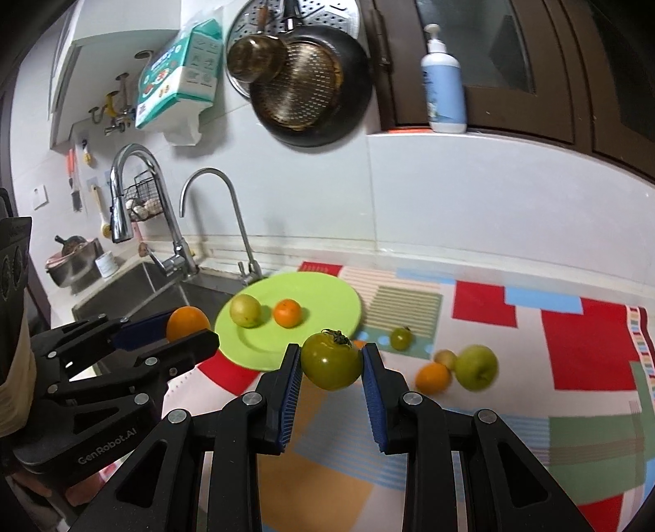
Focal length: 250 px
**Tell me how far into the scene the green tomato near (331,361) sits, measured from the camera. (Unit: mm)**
104 millimeters

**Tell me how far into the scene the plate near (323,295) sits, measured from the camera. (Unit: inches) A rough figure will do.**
16 inches

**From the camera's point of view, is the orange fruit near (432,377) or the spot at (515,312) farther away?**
the spot at (515,312)

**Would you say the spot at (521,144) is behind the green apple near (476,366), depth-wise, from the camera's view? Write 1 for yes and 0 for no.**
1

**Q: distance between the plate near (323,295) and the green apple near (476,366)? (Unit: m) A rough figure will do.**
0.25 meters

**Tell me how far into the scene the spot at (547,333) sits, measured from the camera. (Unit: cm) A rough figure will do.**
25 centimeters

